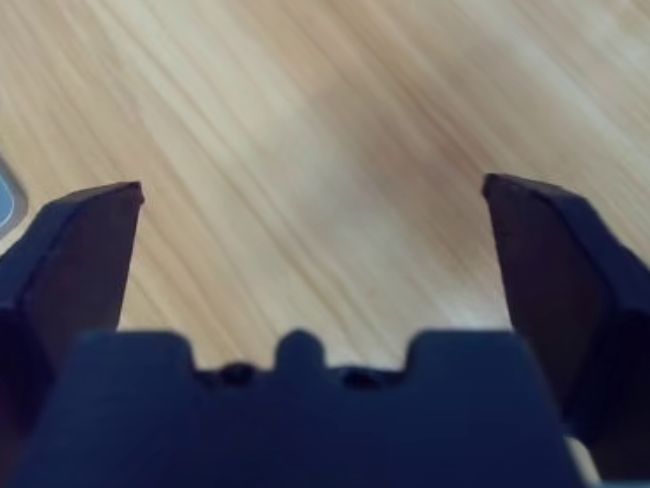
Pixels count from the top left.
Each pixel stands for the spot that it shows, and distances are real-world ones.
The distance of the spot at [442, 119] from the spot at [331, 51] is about 0.059 metres.
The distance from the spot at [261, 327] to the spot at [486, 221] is 0.107 metres.
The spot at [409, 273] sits 0.223 metres from the camera.
